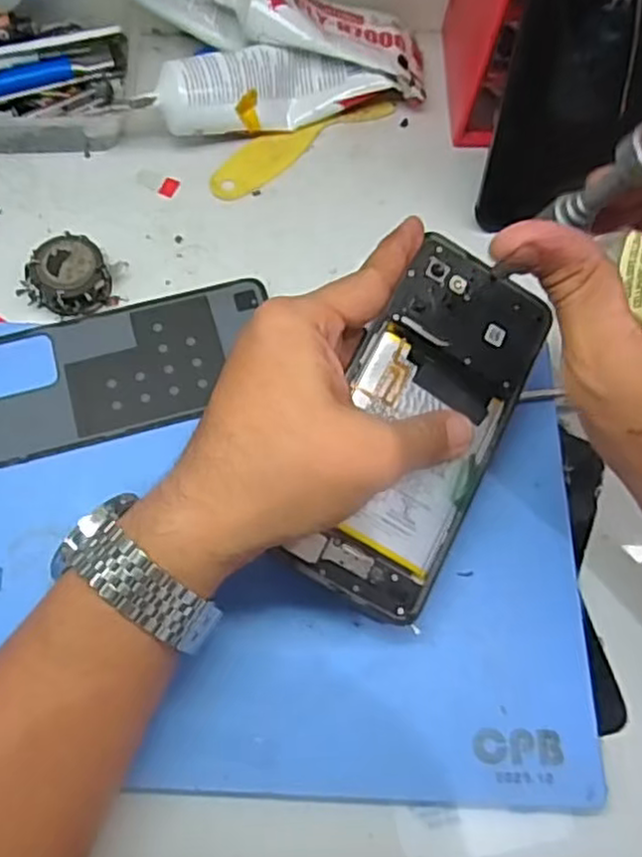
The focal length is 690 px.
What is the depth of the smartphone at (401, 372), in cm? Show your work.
Edges: (483, 261), (330, 589)
True span across the view ≈ 15.9 cm
Span in the image = sqrt((483 - 330)^2 + (589 - 261)^2) = 362 px
Distance = focal length * true span / span in the image = 690 * 15.9 / 362 = 30.3 cm
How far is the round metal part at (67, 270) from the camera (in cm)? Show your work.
Edges: (19, 291), (112, 291)
True span across the view ≈ 5.1 cm
Span in the image = 112 - 19 = 93 px
Distance = focal length * true span / span in the image = 690 * 5.1 / 93 = 37.8 cm
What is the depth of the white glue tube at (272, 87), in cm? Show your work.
Edges: (131, 104), (398, 84)
True span across the view ≈ 15.7 cm
Span in the image = sqrt((398 - 131)^2 + (104 - 84)^2) = 268 px
Distance = focal length * true span / span in the image = 690 * 15.7 / 268 = 40.4 cm
